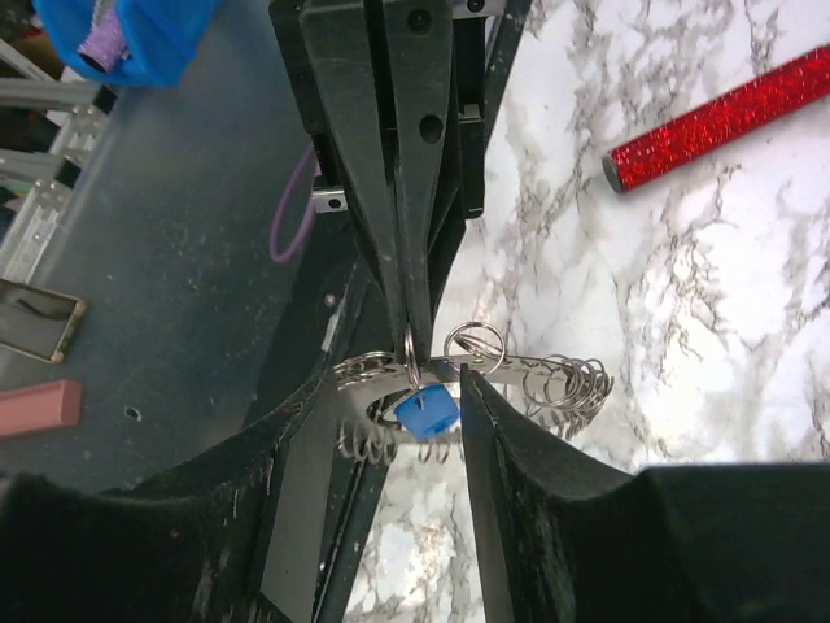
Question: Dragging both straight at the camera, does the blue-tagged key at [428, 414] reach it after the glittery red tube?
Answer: No

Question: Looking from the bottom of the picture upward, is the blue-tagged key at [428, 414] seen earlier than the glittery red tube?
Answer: Yes

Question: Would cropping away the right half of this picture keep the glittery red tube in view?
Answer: No

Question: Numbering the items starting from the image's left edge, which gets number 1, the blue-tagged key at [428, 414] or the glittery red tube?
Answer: The blue-tagged key

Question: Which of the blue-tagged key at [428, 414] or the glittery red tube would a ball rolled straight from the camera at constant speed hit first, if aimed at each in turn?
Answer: The blue-tagged key

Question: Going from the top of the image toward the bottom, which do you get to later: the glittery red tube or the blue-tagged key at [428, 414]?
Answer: The blue-tagged key

